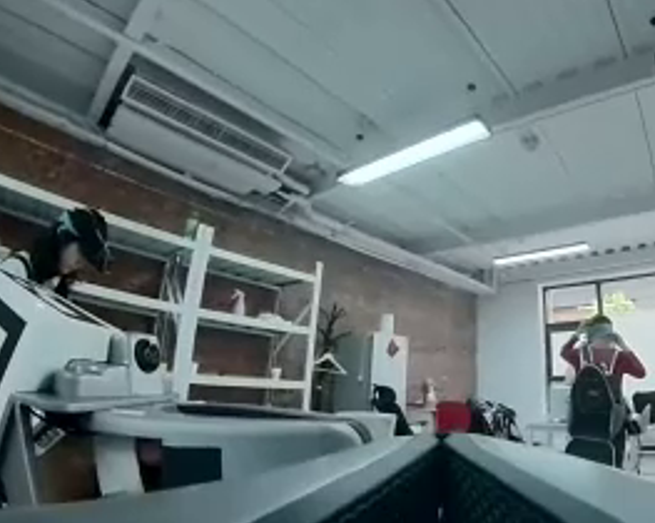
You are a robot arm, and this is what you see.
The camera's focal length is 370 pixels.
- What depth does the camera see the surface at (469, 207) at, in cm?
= 378.1
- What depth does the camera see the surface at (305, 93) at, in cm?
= 248.5
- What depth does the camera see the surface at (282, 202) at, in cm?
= 349.8
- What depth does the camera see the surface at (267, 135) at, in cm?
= 297.3
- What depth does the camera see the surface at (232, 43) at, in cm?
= 213.9
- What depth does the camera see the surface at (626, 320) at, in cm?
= 412.4
